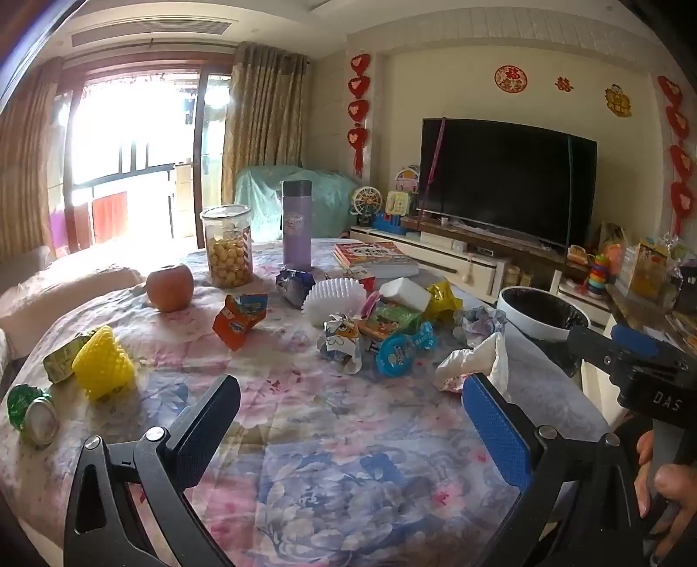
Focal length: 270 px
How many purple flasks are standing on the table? One purple flask.
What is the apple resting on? The apple is on the table covered with a floral cloth.
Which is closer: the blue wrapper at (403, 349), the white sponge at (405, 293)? The blue wrapper.
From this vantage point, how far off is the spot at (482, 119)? 56.3 inches.
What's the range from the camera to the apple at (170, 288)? 17.8 inches.
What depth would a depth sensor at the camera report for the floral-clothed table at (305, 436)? 10.1 inches.
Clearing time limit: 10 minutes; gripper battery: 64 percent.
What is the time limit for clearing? The time limit for clearing is 10 minutes.
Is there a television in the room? Yes, there is a large television by the wall.
